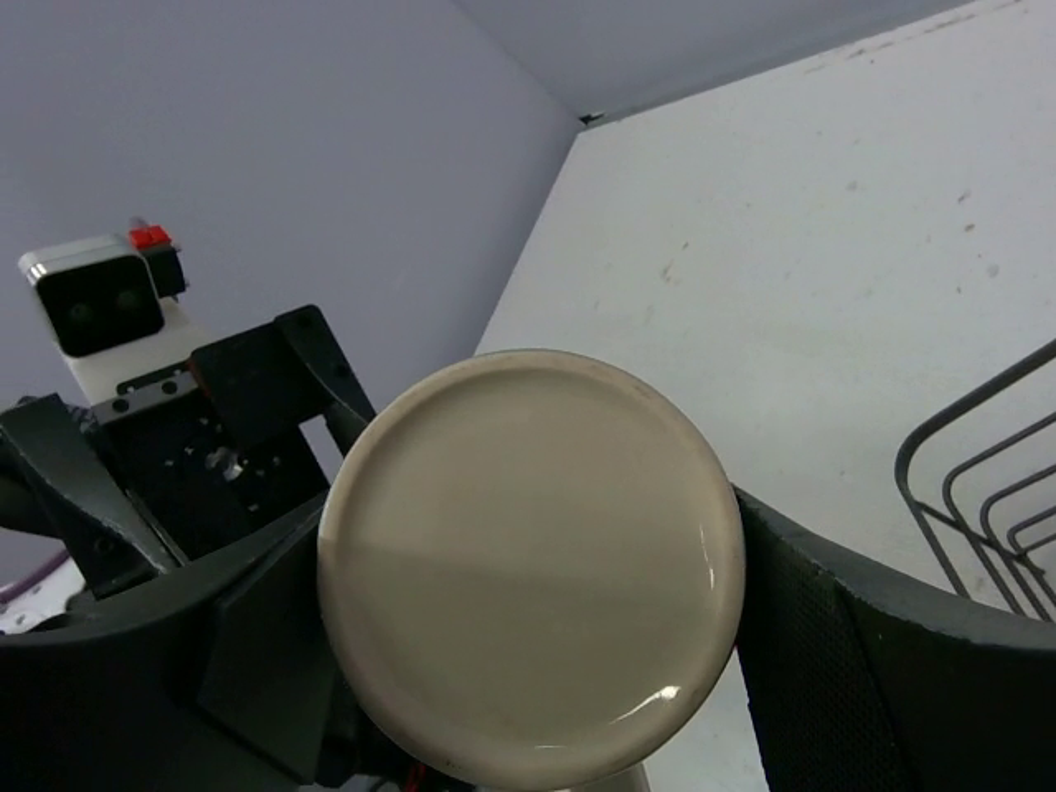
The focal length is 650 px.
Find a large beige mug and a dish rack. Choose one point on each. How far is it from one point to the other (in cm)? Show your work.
Large beige mug: pixel (533, 543), depth ≈ 10.8 cm
Dish rack: pixel (1007, 545), depth ≈ 33.1 cm
Gap in the image plane ≈ 24.7 cm
Depth gap = 33.1 - 10.8 = 22.3 cm
Distance = √(gap in the image plane² + depth gap²) = √(24.7² + 22.3²) = 33.3 cm
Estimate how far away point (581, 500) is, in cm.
10.9
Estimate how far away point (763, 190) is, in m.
0.580
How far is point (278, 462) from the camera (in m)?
0.287
